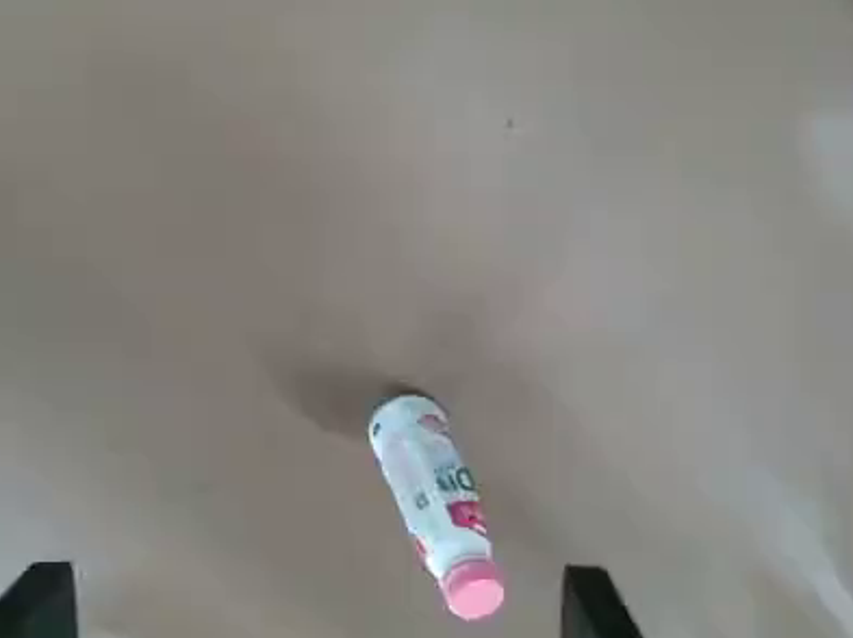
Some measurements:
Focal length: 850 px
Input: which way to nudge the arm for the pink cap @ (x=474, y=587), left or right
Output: right
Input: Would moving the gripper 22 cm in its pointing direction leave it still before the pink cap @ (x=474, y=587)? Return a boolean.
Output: True
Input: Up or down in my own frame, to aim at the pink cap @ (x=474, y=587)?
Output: down
